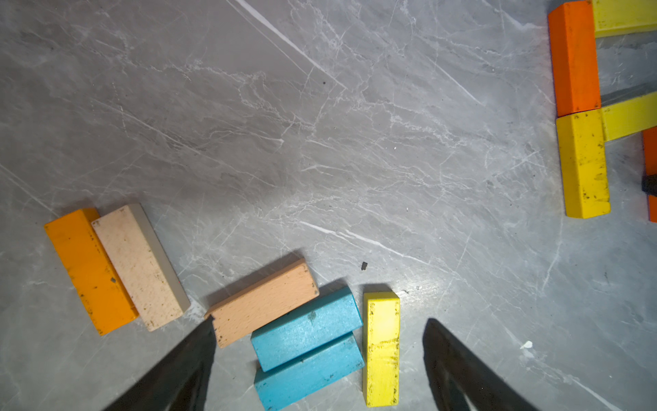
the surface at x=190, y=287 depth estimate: 19 cm
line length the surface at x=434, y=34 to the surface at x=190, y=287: 29 cm
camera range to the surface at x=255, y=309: 18 cm
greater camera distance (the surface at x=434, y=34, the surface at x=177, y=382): The surface at x=434, y=34
